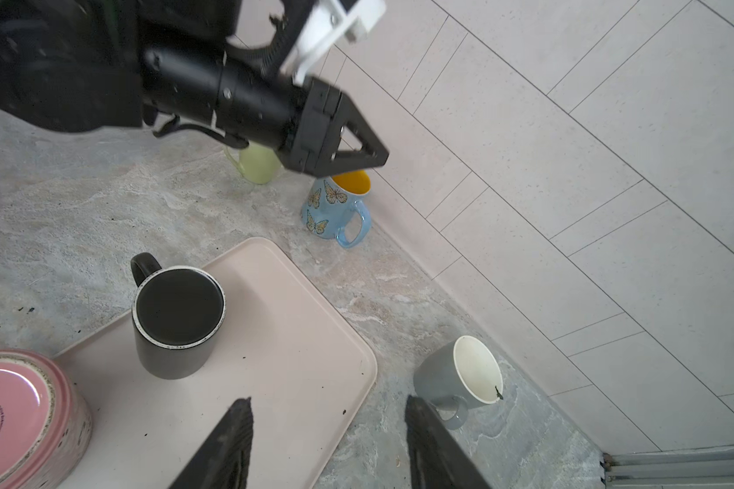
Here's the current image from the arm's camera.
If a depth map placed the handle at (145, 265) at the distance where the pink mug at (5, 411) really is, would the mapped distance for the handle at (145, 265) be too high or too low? too low
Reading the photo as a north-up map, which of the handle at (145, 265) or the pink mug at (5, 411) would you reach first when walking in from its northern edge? the handle
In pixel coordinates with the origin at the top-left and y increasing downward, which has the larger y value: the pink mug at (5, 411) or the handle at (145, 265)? the pink mug
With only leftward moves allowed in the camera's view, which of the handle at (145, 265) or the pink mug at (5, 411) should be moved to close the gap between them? the handle
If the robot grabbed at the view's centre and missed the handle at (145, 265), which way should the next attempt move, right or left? left
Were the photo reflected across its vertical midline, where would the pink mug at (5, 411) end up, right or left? right
